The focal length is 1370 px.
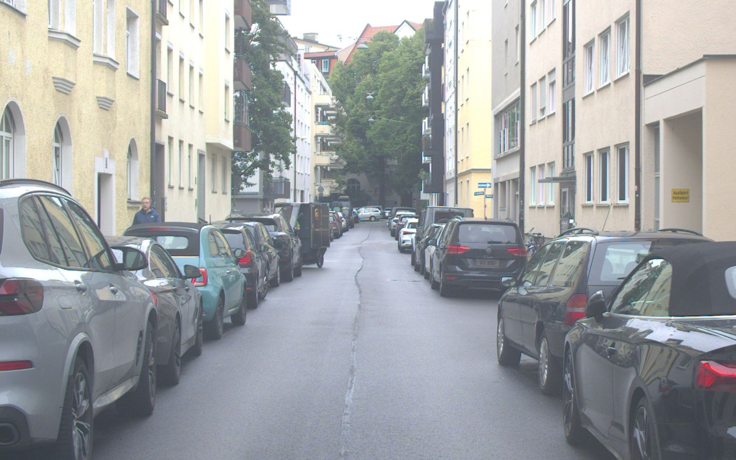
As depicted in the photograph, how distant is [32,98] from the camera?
77.5ft

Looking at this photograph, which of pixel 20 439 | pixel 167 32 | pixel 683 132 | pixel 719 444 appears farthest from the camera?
pixel 167 32

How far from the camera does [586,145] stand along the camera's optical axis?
3627 cm

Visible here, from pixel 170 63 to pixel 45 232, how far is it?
33.3 metres

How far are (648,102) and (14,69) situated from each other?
12.9m

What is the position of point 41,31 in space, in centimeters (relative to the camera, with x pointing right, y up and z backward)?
(-582, 351, -2433)

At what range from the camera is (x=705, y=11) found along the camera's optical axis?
27173mm

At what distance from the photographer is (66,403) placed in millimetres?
7186

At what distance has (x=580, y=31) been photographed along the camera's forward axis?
3889 cm

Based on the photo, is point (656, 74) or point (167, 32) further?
point (167, 32)

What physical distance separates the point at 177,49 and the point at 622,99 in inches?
585

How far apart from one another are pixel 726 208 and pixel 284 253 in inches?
407

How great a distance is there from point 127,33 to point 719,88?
49.4ft

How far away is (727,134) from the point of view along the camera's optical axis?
2233 cm

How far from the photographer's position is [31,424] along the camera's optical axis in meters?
6.96

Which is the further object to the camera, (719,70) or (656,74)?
(656,74)

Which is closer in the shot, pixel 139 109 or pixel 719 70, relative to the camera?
pixel 719 70

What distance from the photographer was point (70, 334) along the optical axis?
7303mm

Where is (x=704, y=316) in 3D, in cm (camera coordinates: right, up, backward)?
(163, -42, -663)

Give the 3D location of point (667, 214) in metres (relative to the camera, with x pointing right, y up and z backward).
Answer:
(5.96, 0.30, -27.23)

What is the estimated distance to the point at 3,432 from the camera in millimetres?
6901

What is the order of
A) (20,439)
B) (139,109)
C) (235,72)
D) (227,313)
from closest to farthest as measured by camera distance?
1. (20,439)
2. (227,313)
3. (139,109)
4. (235,72)

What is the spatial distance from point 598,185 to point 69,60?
14.8m
